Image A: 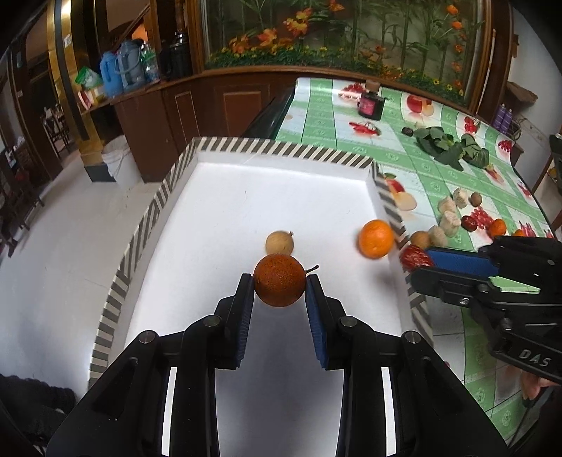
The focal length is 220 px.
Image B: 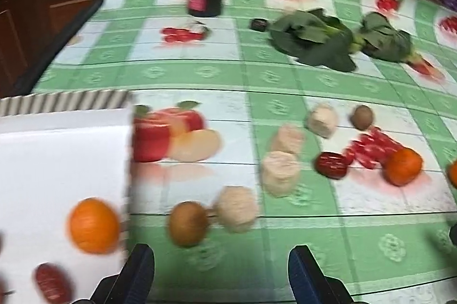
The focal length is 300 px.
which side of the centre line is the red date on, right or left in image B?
Left
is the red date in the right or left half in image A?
Right
